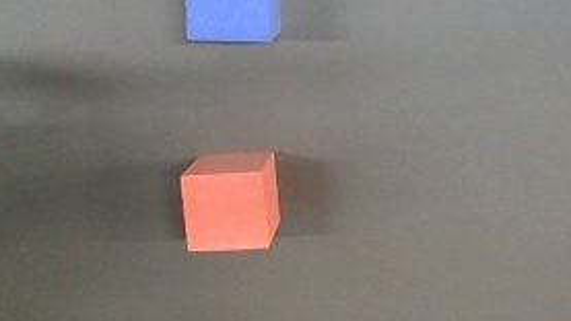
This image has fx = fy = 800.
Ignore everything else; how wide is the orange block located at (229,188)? 7.0 cm
